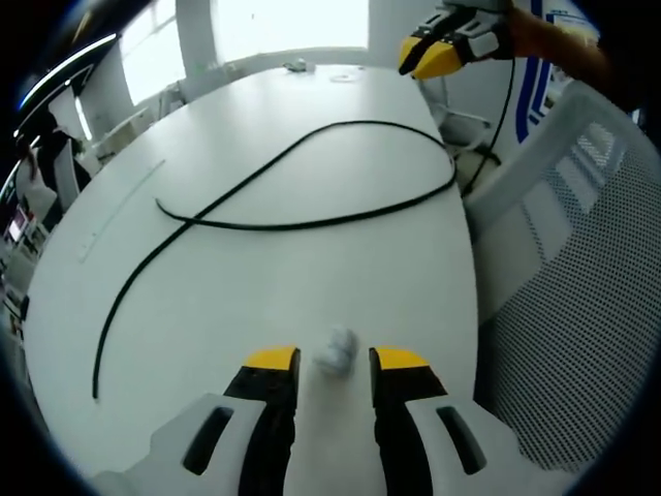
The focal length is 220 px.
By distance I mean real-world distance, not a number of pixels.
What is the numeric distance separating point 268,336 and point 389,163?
0.849ft

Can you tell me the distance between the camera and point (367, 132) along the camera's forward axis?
13.59 inches

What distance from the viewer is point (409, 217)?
0.709 ft

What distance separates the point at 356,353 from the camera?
0.458ft

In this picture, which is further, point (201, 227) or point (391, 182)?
point (391, 182)

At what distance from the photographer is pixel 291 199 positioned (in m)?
0.232

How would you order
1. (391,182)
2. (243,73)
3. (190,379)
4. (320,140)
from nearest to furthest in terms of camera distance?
1. (190,379)
2. (391,182)
3. (320,140)
4. (243,73)

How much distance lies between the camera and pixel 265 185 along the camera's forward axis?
25.1 cm

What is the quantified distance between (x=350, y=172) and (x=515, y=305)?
0.242 m

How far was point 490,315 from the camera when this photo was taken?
157mm

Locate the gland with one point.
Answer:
(337,351)

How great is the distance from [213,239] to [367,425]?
21.5 centimetres

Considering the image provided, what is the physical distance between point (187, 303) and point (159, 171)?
1.118 ft

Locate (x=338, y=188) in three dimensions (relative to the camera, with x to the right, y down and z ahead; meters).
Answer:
(0.004, -0.071, 0.243)

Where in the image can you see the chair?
(578, 270)

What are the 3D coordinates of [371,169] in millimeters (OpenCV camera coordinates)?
(48, -105, 268)

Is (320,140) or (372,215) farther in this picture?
(320,140)

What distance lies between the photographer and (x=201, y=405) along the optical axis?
0.046 m

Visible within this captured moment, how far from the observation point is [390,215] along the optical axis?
0.218 m
